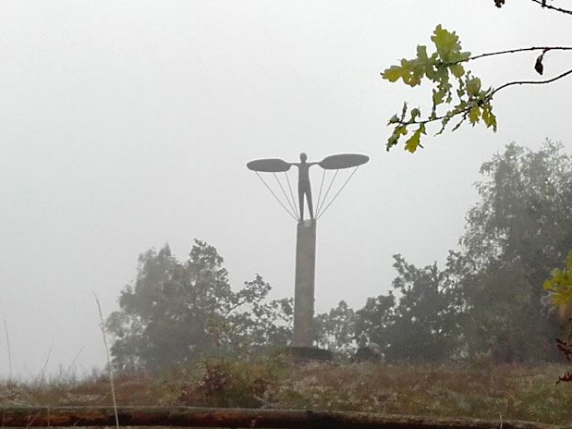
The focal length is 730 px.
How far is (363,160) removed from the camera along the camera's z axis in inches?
1337

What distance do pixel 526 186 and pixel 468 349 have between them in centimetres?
1340

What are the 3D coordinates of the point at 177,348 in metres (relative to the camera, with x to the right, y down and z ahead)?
(-5.86, 7.24, 39.18)

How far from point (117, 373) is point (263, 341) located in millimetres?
15483

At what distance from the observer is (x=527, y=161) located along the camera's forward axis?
4307 cm

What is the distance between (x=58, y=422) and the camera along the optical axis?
4.35 meters

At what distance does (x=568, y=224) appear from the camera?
106ft

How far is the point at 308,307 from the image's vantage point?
2917 centimetres

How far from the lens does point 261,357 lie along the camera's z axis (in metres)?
17.6

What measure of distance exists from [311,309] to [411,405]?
17048 millimetres

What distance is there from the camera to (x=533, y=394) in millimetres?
14339

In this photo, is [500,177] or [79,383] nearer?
[79,383]

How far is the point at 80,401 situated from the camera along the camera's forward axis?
11.9m

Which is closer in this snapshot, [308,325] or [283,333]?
[308,325]

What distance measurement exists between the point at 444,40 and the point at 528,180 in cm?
4123

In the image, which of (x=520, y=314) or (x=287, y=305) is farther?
(x=287, y=305)

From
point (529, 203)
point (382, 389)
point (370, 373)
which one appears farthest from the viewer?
point (529, 203)

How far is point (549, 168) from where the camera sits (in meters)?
42.4

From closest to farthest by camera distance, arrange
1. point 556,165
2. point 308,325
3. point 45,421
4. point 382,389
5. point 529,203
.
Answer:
point 45,421 < point 382,389 < point 308,325 < point 529,203 < point 556,165

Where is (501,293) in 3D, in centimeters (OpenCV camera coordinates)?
(909, 338, 3204)

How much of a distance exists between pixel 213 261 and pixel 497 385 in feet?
88.0

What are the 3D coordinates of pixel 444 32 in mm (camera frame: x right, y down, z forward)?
(464, -536, 2252)

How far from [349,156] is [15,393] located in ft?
75.5
